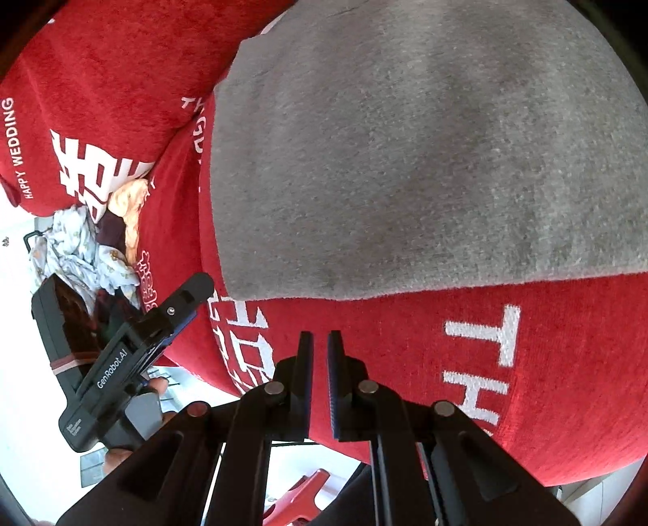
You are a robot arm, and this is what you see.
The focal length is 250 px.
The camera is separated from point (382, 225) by 11.1 cm.
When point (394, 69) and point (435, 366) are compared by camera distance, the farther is point (435, 366).
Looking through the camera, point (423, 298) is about 12.8 cm away.
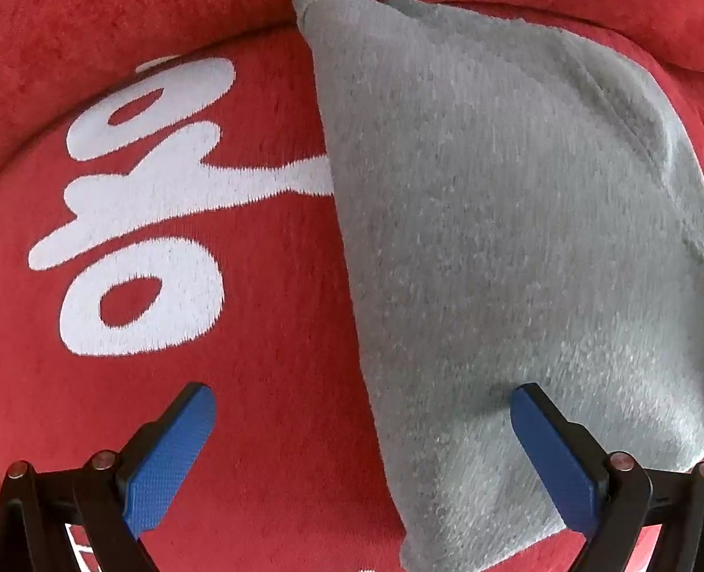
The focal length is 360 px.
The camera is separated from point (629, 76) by 13.5 cm.
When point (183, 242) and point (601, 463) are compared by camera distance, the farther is point (183, 242).
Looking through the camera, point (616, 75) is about 13.7 cm away.
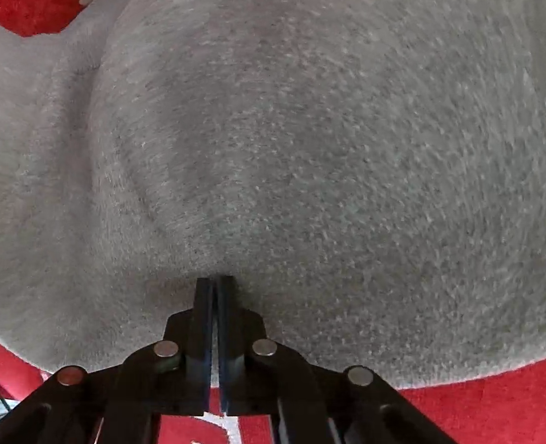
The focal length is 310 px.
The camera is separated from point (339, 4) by 9.4 cm.
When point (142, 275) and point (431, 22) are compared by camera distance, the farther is point (142, 275).
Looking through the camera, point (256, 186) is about 10.8 cm away.
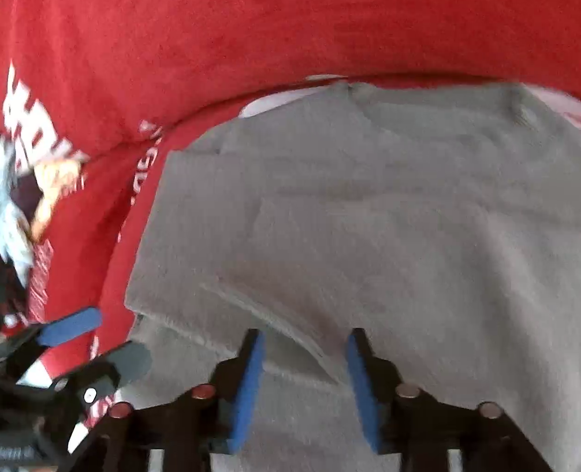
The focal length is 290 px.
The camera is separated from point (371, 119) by 19.1 cm.
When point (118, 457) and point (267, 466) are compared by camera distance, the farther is point (267, 466).
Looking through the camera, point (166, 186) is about 25.1 cm away.
